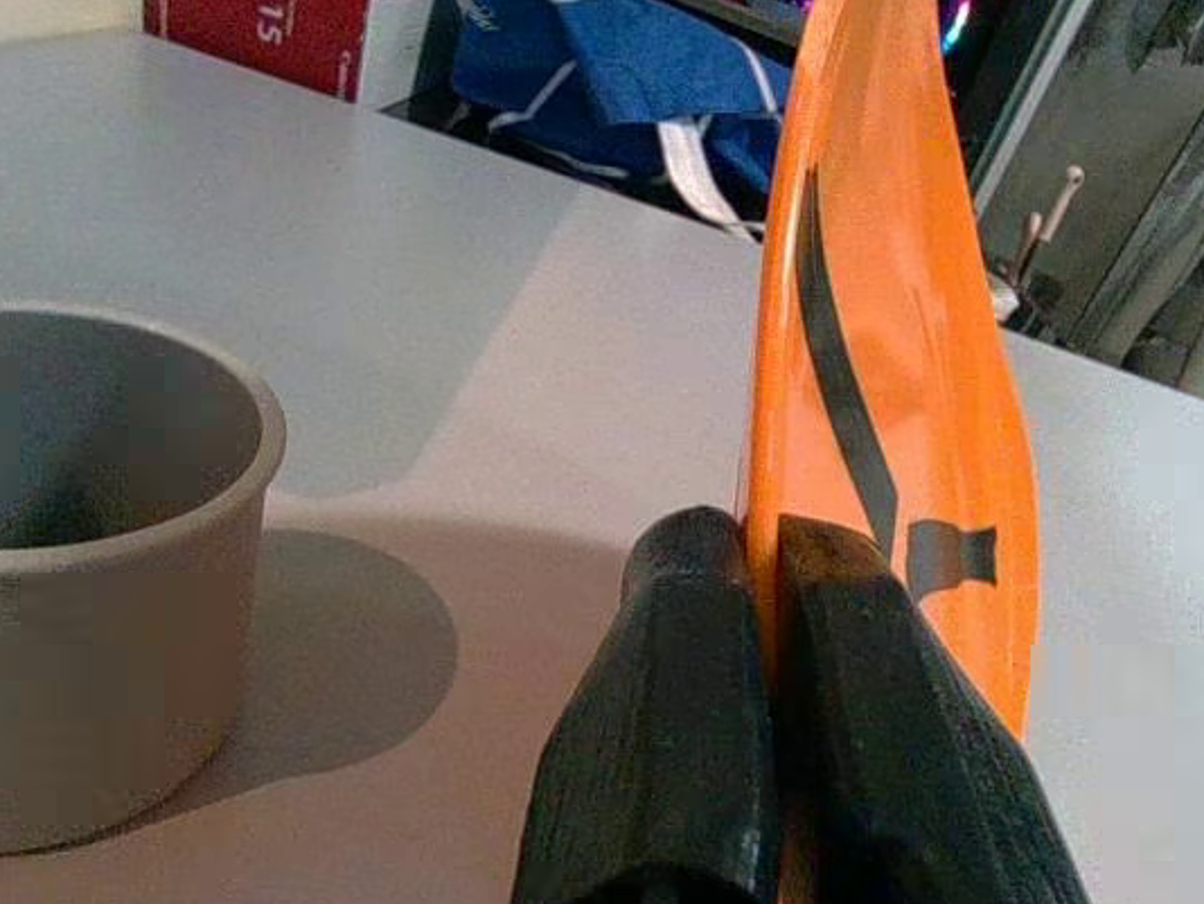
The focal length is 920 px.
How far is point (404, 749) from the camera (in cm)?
22.2
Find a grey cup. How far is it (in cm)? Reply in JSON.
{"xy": [82, 557], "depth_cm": 14.1}
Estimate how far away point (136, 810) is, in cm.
18.6
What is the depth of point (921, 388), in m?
0.20
